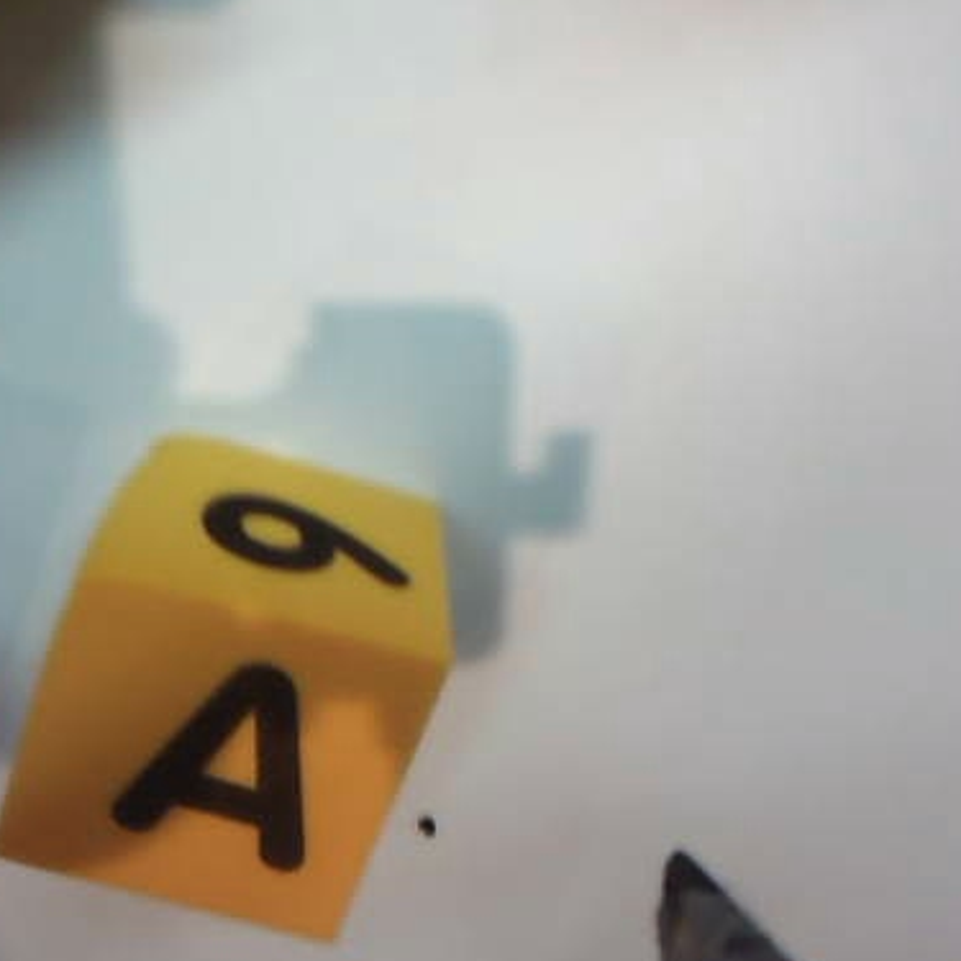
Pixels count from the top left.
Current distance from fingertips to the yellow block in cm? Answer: 5.7 centimetres
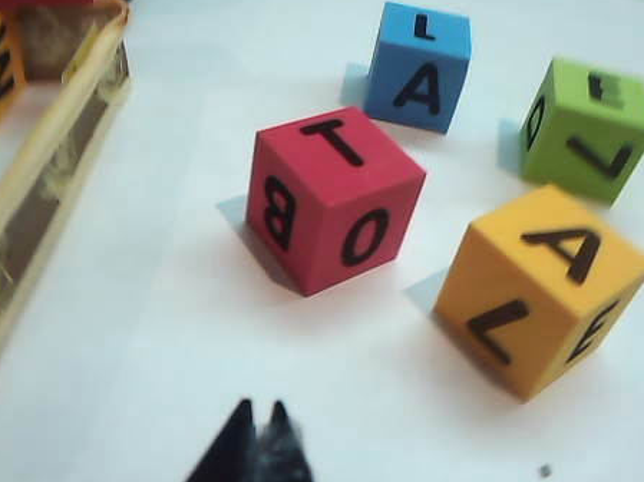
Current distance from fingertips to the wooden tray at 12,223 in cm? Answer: 16.1 centimetres
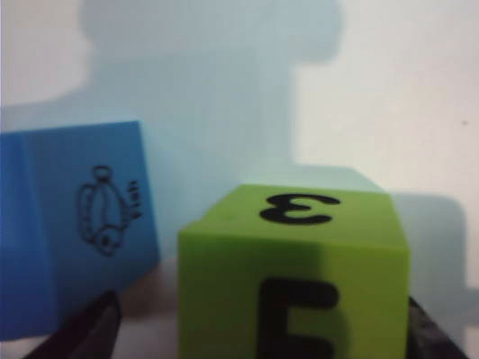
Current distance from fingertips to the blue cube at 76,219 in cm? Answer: 5.0 centimetres
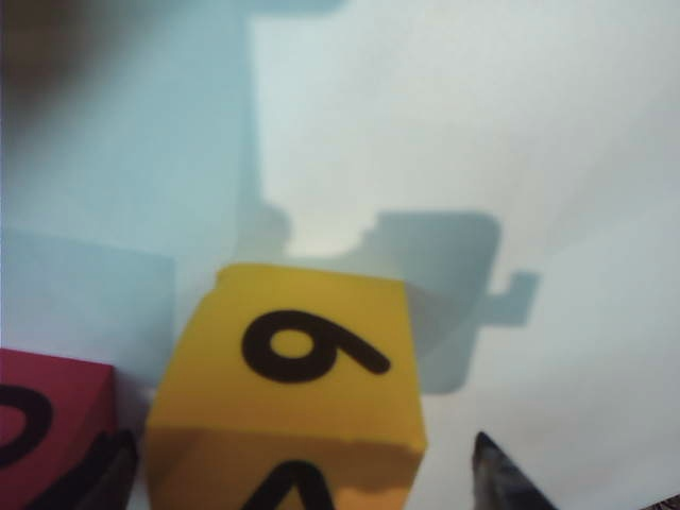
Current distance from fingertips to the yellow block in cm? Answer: 1.6 centimetres
